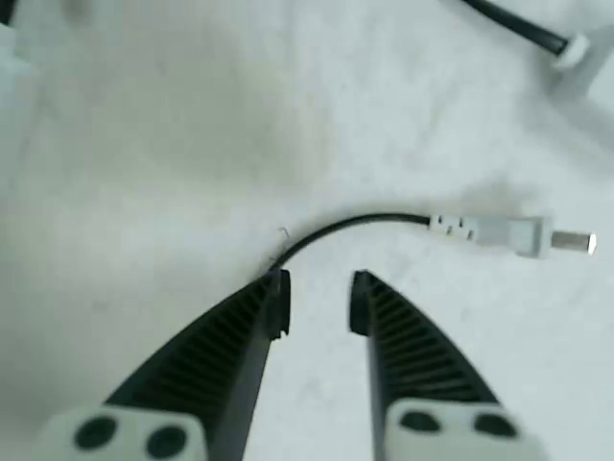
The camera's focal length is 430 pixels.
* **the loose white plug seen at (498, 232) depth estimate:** 5.9 in
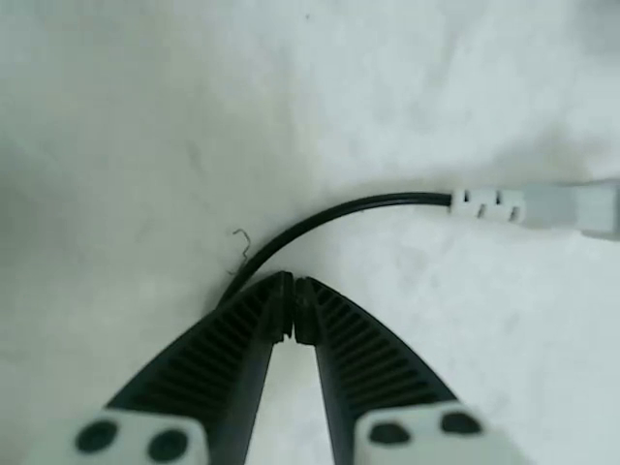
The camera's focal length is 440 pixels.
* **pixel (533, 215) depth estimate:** 4.1 in
